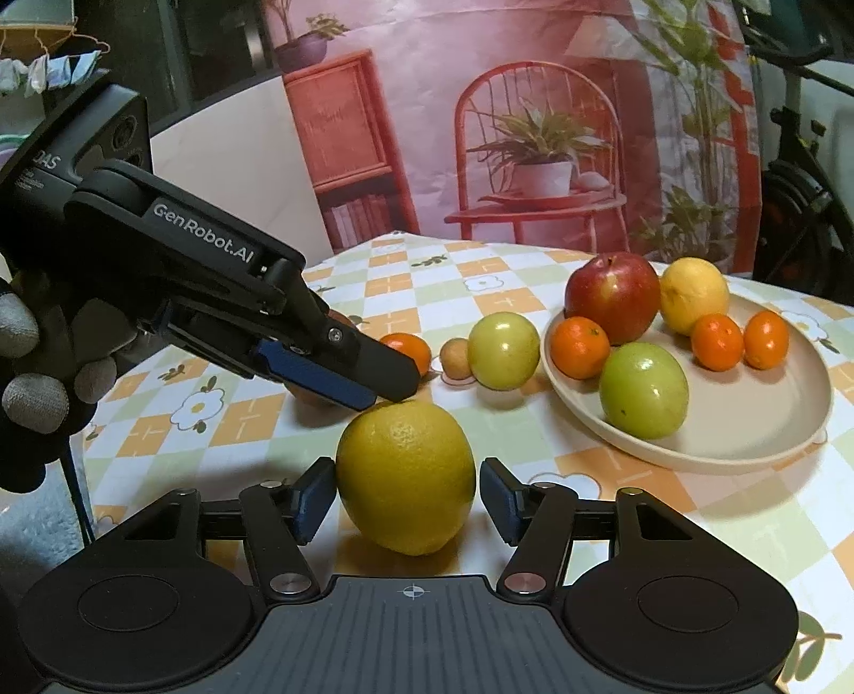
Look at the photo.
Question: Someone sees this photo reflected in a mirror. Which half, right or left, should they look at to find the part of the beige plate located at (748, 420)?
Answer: left

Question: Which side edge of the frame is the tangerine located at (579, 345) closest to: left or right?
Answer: right

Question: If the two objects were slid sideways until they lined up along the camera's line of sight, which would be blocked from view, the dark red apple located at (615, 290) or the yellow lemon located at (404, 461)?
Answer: the dark red apple

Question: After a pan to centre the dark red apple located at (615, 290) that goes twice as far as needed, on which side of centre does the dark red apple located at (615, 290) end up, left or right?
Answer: left

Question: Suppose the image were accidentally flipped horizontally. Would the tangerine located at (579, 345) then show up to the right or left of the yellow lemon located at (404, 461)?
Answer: left

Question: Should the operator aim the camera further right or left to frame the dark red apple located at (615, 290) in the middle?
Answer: right

